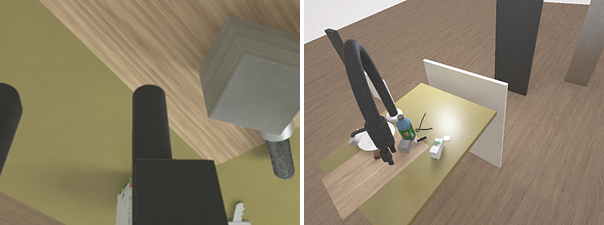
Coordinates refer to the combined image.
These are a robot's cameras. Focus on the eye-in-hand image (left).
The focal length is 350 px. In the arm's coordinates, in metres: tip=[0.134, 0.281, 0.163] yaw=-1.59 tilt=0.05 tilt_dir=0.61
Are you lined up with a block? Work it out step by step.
Block: pixel (257, 76)
Spot straight below the gripper: (98, 15)
Gap right in the picture: about 0.087 m
Gap up in the picture: about -0.009 m
Picture right, in the arm's axes = (cos(yaw), sin(yaw)) = (cos(-1.59), sin(-1.59)) = (-0.019, -1.000)
Picture up, in the arm's axes = (-sin(yaw), cos(yaw)) = (1.000, -0.019)
Move = gap right * picture right + gap up * picture up = 0.087 * (-0.019, -1.000) + (-0.009) * (1.000, -0.019) = (-0.011, -0.087) m
Goal = tip + move = (0.134, 0.281) + (-0.011, -0.087) = (0.123, 0.194) m
Distance to move = sqrt((-0.011)^2 + (-0.087)^2) = 0.088 m
Lined up (within 0.02 m)? 0.088 >= 0.02, so no
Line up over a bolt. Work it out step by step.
Bolt: pixel (280, 152)
Spot straight below the gripper: (98, 15)
Gap right in the picture: about 0.129 m
Gap up in the picture: about -0.095 m
Picture right, in the arm's axes = (cos(yaw), sin(yaw)) = (cos(-1.59), sin(-1.59)) = (-0.019, -1.000)
Picture up, in the arm's axes = (-sin(yaw), cos(yaw)) = (1.000, -0.019)
Move = gap right * picture right + gap up * picture up = 0.129 * (-0.019, -1.000) + (-0.095) * (1.000, -0.019) = (-0.097, -0.127) m
Goal = tip + move = (0.134, 0.281) + (-0.097, -0.127) = (0.037, 0.154) m
Distance to move = sqrt((-0.097)^2 + (-0.127)^2) = 0.160 m
Lined up already (within 0.02 m)? 0.160 >= 0.02, so no
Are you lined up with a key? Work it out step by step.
Key: pixel (239, 223)
Spot straight below the gripper: (98, 15)
Gap right in the picture: about 0.125 m
Gap up in the picture: about -0.210 m
Picture right, in the arm's axes = (cos(yaw), sin(yaw)) = (cos(-1.59), sin(-1.59)) = (-0.019, -1.000)
Picture up, in the arm's axes = (-sin(yaw), cos(yaw)) = (1.000, -0.019)
Move = gap right * picture right + gap up * picture up = 0.125 * (-0.019, -1.000) + (-0.210) * (1.000, -0.019) = (-0.212, -0.121) m
Goal = tip + move = (0.134, 0.281) + (-0.212, -0.121) = (-0.078, 0.160) m
Distance to move = sqrt((-0.212)^2 + (-0.121)^2) = 0.244 m
Lined up (within 0.02 m)? 0.244 >= 0.02, so no
